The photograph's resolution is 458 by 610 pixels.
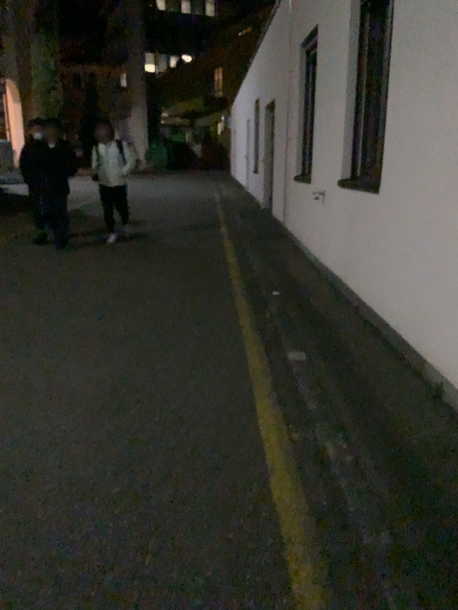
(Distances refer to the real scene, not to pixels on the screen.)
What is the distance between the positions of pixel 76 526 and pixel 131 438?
2.03ft

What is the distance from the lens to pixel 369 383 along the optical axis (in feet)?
10.0

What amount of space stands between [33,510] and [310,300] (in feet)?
10.6

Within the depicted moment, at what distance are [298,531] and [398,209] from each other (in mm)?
2217

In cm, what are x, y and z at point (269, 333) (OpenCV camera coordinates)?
(32, 27, 395)

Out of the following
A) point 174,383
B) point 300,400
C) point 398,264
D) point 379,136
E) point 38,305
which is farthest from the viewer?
point 38,305

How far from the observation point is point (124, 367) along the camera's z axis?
3.31 metres

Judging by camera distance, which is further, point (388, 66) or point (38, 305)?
point (38, 305)

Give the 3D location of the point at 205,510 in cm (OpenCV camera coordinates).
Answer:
(-9, 84, 203)

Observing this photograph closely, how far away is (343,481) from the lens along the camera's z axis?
2195 mm

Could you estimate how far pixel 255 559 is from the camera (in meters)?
1.79

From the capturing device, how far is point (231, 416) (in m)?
2.75

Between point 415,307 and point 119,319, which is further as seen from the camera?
point 119,319

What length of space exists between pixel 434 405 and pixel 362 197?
1.95 m

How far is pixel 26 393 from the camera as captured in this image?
2926mm

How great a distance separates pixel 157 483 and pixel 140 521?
0.24m

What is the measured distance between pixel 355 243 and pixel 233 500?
9.17 feet

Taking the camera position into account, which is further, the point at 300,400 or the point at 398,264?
the point at 398,264

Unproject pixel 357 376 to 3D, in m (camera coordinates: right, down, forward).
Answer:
(0.80, 0.48, 3.16)

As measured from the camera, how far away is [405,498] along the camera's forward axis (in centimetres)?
206

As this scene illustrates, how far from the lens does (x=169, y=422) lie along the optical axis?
2.67 m

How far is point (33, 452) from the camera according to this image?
236 cm

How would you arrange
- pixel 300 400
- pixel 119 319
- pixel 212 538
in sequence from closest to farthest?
1. pixel 212 538
2. pixel 300 400
3. pixel 119 319
